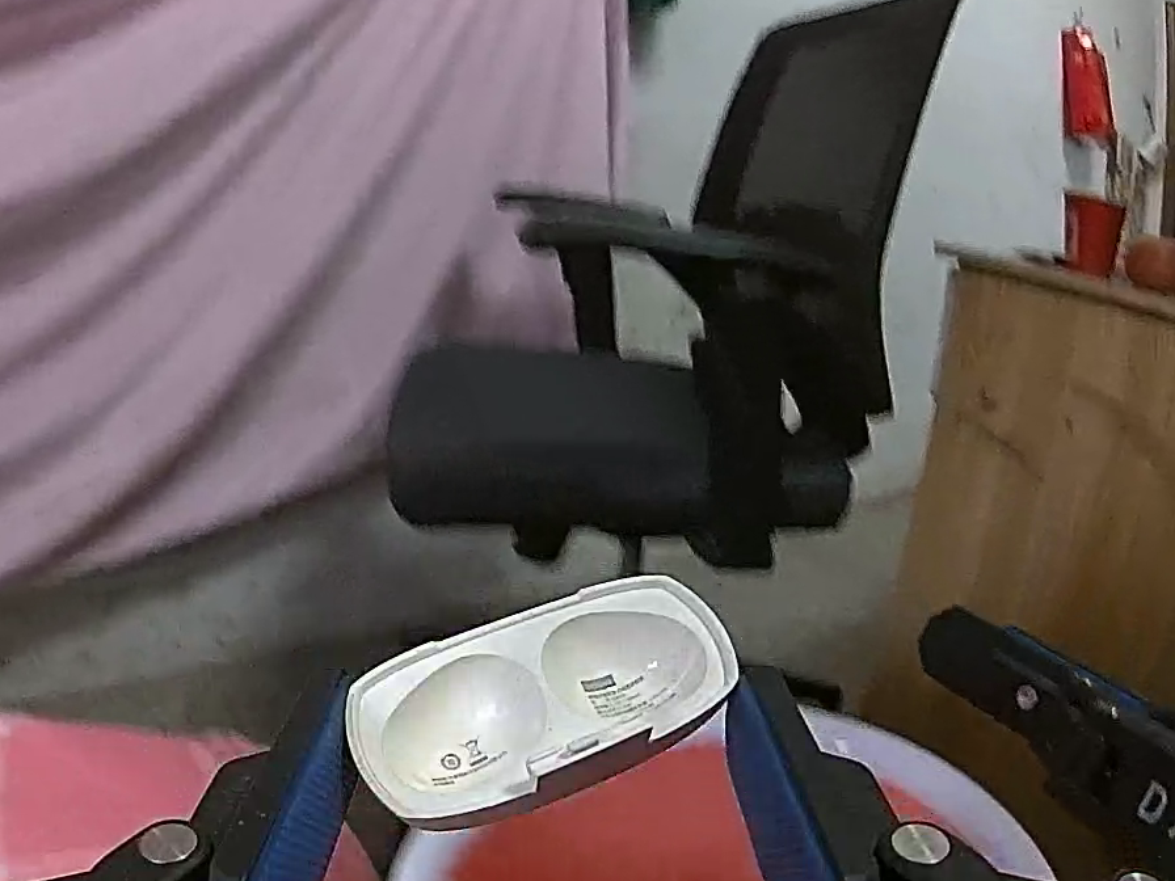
the white plastic blister tray width (real) (m): 0.03
the pink sheet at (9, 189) vs the wooden counter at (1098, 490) nearer: wooden counter
